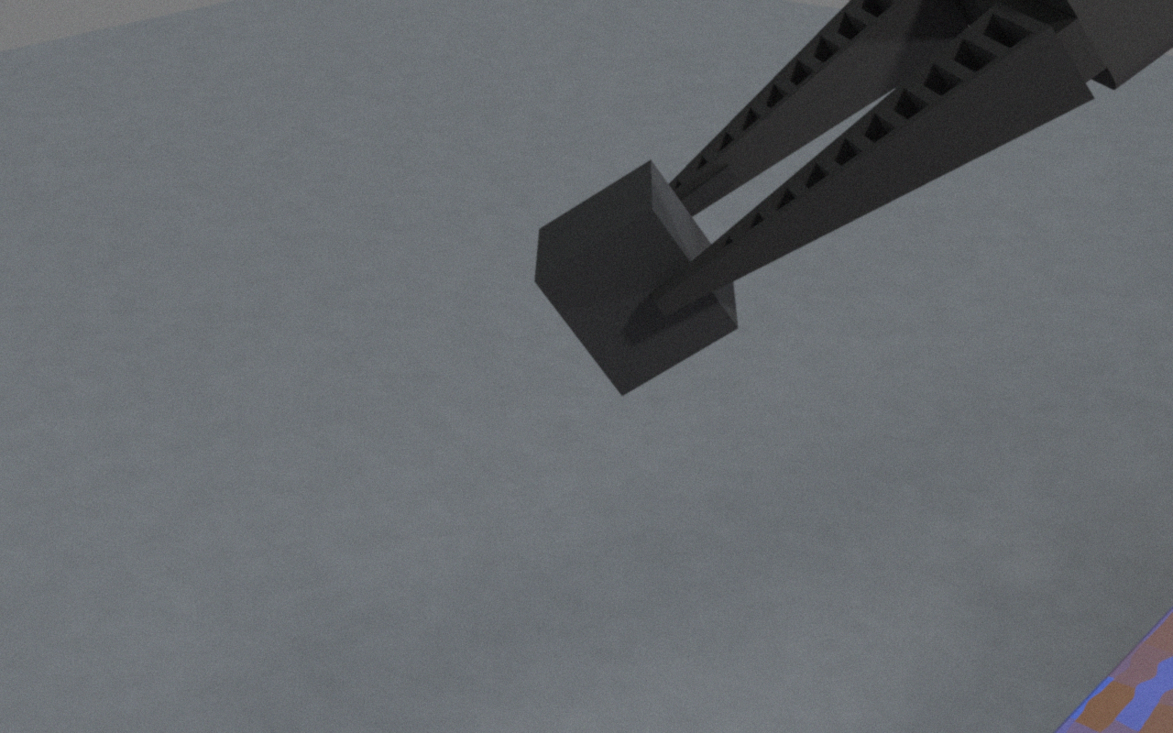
> Camera distance of the spot at column 748, row 208 in m?
4.33
> Camera distance of the spot at column 553, row 83 in m?
5.35
> Camera distance of the block @ column 620, row 273 in m?
0.43
> Camera distance of the spot at column 782, row 231 in m?
0.42
> Camera distance of the spot at column 810, row 490 in m?
3.01
> Camera distance of the spot at column 826, row 10 in m?
6.27
> Say which is more distant from the camera: the spot at column 1035, row 679 or the spot at column 816, row 16.
spot at column 816, row 16
